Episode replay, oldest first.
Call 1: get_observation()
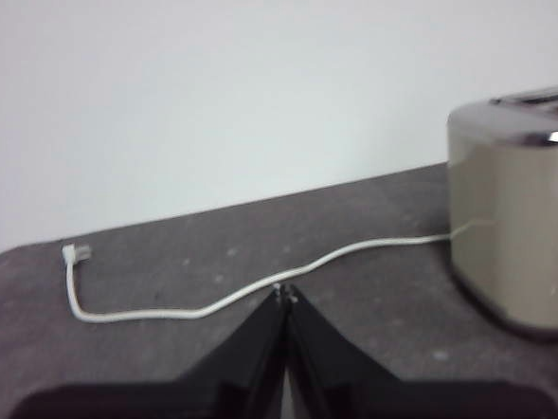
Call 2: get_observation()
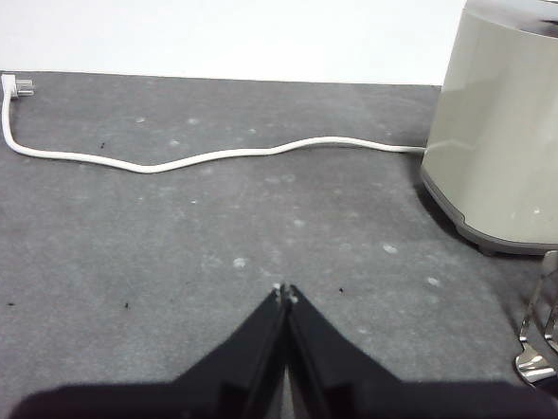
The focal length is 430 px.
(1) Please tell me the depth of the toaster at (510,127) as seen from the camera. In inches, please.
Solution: 11.7 inches.
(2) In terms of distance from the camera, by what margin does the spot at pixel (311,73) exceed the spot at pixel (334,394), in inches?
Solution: 27.1 inches.
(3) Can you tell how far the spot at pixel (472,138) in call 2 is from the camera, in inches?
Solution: 13.1 inches.
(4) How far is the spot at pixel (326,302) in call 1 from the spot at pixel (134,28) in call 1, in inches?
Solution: 20.1 inches.
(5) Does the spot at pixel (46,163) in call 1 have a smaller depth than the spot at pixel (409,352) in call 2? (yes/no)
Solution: No.
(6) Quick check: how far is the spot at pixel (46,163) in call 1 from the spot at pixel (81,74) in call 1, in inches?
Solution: 6.4 inches.
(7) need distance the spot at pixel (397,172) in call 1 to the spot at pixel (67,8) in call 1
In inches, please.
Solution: 23.7 inches.
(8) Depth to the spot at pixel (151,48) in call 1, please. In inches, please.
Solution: 26.9 inches.
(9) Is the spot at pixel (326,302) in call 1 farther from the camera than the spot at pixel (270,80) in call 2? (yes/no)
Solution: No.
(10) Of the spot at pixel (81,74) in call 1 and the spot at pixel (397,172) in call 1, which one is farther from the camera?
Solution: The spot at pixel (397,172) in call 1.
